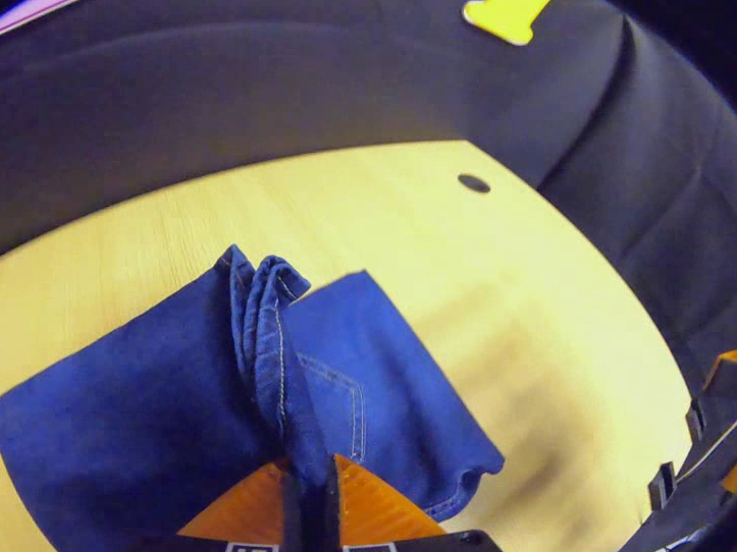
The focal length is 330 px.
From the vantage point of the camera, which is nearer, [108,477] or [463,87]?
[108,477]

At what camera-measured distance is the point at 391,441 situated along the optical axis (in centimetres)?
18.5

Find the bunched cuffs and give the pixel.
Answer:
[263, 318]

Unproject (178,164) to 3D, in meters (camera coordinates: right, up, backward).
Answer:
(-0.191, 0.141, -0.283)

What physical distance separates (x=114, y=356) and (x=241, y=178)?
26.2cm

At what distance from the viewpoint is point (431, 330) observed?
0.898 feet

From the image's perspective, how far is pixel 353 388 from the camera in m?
0.205

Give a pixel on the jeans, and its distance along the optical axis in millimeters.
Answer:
(143, 430), 143 millimeters

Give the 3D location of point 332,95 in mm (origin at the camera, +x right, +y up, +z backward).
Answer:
(-29, 229, -308)

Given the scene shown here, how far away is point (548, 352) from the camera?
11.89 inches

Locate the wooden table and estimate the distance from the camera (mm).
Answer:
[540,348], 302 mm

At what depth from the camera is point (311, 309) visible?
239 millimetres

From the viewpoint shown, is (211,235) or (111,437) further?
(211,235)

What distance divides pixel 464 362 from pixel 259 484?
20.8 centimetres

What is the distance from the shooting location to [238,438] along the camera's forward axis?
158mm

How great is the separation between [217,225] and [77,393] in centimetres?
21.6

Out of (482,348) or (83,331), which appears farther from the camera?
(482,348)

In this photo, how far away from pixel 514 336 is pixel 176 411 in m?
0.301

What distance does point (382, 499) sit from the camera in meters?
0.091

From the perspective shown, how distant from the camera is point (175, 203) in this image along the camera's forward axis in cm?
29.8
